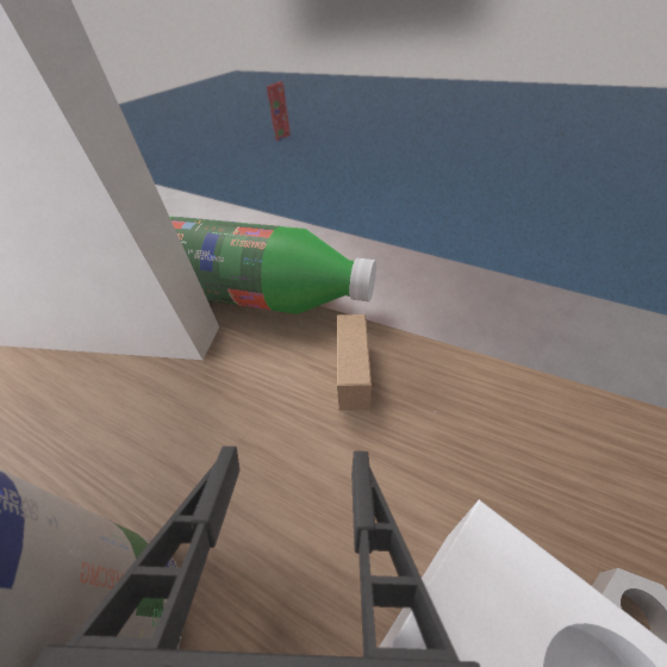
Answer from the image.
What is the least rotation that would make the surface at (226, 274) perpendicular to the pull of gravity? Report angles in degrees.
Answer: 66
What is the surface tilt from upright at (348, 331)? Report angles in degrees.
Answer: 90
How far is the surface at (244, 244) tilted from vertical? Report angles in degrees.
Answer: 65
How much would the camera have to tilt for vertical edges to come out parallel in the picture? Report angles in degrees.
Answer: 47
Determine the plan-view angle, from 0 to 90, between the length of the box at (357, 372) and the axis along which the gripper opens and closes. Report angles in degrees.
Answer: 89
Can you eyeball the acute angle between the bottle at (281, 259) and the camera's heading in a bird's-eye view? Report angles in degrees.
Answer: 71
